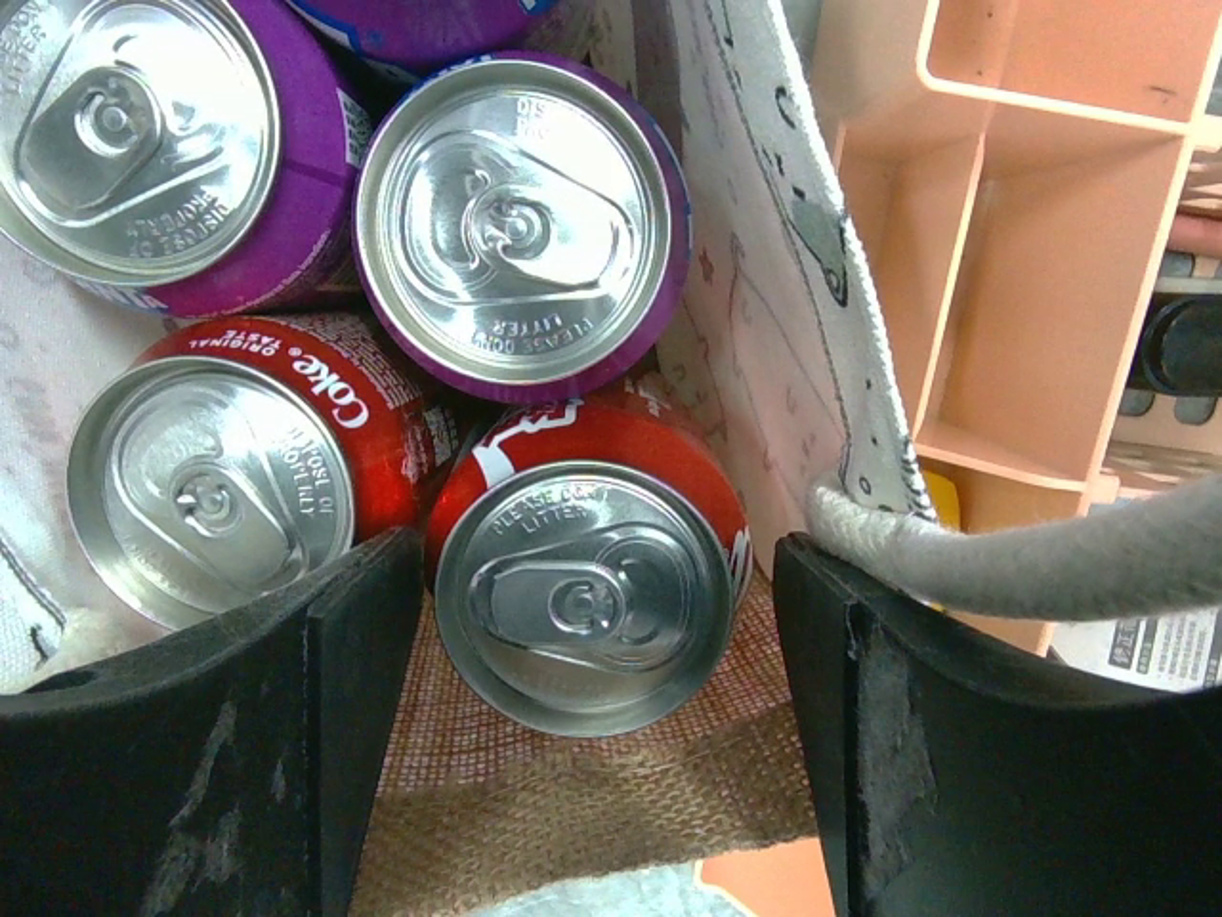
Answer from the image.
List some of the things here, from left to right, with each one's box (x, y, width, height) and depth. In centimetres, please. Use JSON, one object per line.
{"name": "purple soda can", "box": [0, 0, 372, 317], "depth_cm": 12.4}
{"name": "red soda can", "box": [69, 313, 389, 316], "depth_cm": 13.2}
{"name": "purple soda can", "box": [353, 53, 338, 350], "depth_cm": 12.9}
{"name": "red soda can", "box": [426, 382, 326, 354], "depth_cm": 12.7}
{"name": "white rope handle", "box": [808, 476, 414, 145], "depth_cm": 5.9}
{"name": "orange plastic organizer", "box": [811, 0, 411, 531], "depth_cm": 21.3}
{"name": "black cylindrical object", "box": [1128, 296, 94, 101], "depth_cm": 19.5}

